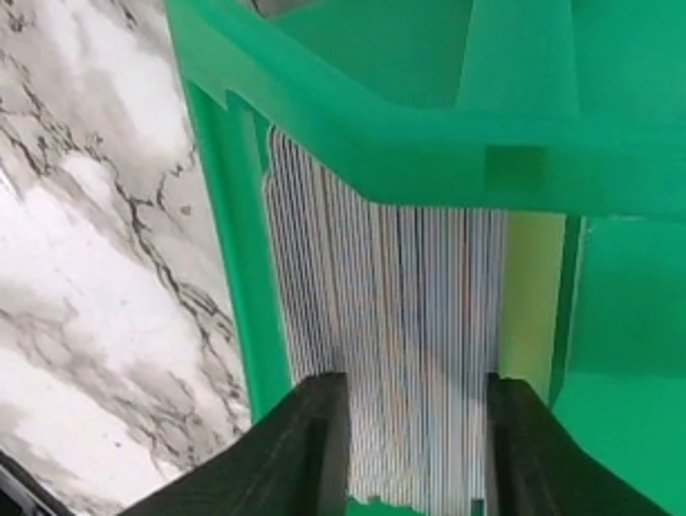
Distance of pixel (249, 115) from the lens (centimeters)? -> 13.5 cm or so.
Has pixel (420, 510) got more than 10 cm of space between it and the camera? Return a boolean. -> true
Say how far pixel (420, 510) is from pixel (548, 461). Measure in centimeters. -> Somewhere around 8.3 cm.
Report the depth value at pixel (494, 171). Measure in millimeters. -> I'd estimate 96 mm.
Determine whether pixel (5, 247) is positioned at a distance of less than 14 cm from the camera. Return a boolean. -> false
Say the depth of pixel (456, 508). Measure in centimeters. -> 17.2 cm or so.
